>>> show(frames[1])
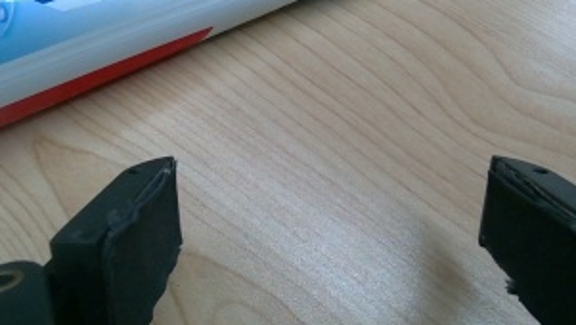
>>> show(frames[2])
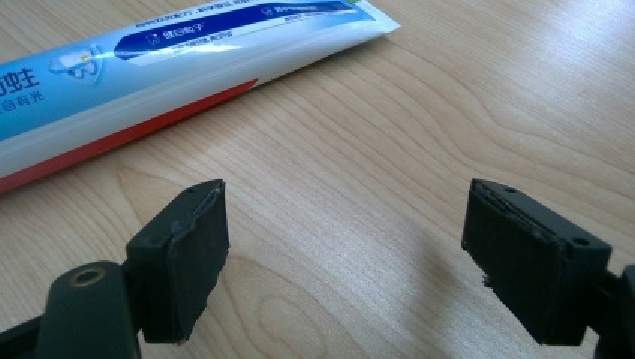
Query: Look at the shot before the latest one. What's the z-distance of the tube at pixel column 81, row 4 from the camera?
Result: 11.7 cm.
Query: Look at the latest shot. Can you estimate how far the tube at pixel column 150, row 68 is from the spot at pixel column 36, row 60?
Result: 3.3 cm.
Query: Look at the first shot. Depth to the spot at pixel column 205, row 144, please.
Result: 13.1 cm.
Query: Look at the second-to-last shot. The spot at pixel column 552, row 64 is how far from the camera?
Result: 14.9 cm.
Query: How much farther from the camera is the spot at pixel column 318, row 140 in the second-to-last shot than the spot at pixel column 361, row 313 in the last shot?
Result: 2.7 cm.
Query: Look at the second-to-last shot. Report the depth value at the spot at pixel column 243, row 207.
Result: 12.1 cm.
